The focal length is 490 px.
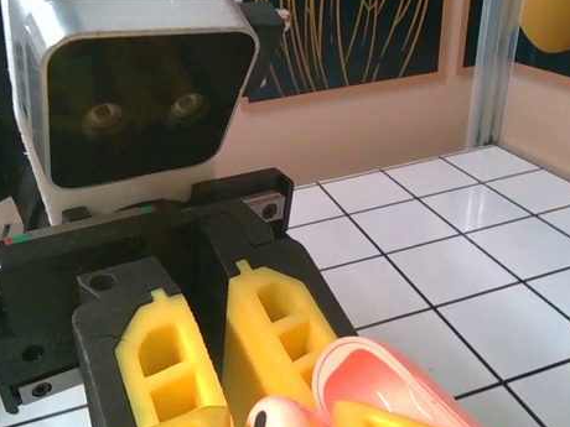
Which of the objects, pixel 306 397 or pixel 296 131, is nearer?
pixel 306 397

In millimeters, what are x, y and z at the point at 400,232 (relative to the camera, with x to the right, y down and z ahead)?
(137, 23, 585)

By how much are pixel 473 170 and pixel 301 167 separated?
253 mm

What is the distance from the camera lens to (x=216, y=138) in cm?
13.4

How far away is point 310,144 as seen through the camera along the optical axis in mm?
768

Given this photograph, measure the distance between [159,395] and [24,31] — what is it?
0.243 ft

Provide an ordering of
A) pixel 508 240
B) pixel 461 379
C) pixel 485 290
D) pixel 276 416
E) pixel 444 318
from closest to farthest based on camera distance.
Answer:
pixel 276 416 < pixel 461 379 < pixel 444 318 < pixel 485 290 < pixel 508 240

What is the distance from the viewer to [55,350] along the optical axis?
14.2 centimetres

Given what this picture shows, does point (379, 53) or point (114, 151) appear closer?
point (114, 151)

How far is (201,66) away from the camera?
108 mm

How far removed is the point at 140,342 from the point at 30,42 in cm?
6.1

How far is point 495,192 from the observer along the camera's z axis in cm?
65.3

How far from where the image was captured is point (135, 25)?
92 mm

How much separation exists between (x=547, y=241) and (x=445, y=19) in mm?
387

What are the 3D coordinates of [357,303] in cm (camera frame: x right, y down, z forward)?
(7.1, 8.9, 47.7)

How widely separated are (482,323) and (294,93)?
1.419ft

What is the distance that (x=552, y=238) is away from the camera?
1.806ft

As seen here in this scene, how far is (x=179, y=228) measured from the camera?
135mm

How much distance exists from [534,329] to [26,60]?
0.450m

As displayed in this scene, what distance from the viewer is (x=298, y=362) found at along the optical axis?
111mm

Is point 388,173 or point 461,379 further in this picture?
point 388,173

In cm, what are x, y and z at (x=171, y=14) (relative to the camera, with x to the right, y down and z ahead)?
(-2.2, -3.9, 9.8)

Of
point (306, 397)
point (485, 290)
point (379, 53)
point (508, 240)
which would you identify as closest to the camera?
point (306, 397)
